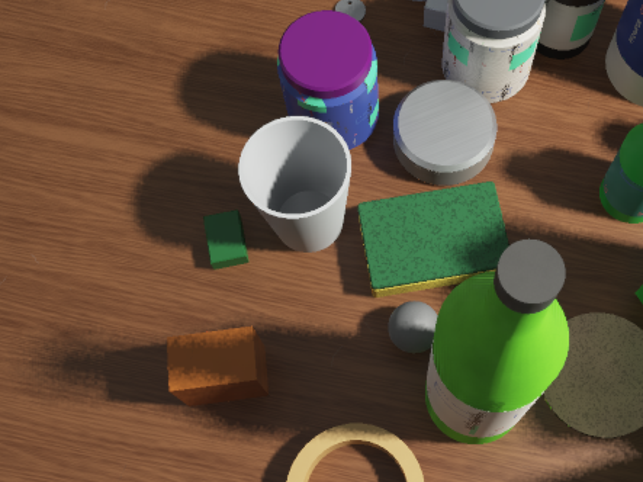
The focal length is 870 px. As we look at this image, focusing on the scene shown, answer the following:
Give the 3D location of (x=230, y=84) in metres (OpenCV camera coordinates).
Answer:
(-0.079, -0.136, 0.769)

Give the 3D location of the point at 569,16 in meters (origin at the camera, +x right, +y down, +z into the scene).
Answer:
(0.202, -0.183, 0.694)

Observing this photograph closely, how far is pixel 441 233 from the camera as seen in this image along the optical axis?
0.676 meters

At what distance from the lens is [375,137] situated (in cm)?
74.1

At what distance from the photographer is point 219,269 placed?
71.1cm

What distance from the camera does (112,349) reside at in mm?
695

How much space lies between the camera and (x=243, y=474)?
0.653 metres

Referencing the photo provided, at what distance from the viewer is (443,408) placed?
0.572 m

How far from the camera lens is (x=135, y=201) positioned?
0.738m

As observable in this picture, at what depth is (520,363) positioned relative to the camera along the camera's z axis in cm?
44.6

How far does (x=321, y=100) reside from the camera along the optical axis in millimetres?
658

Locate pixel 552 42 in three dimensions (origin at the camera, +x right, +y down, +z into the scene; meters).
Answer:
(0.198, -0.170, 0.733)
